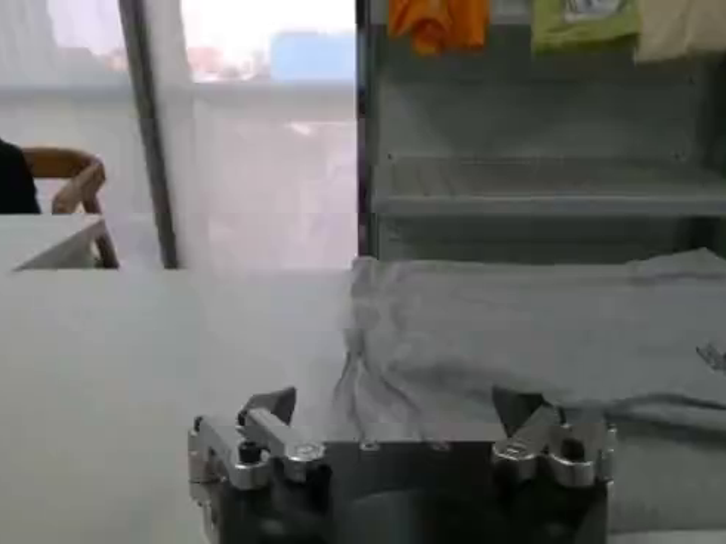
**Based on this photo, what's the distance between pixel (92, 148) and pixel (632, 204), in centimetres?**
Around 162.4cm.

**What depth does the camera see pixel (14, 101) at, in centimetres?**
Maybe 159.7cm.

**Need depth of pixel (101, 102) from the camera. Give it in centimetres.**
That's 158.8cm.

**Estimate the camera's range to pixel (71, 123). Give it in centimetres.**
I'd estimate 161.6cm.

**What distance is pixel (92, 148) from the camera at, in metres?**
Looks like 1.643m.

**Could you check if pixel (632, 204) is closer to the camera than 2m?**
Yes

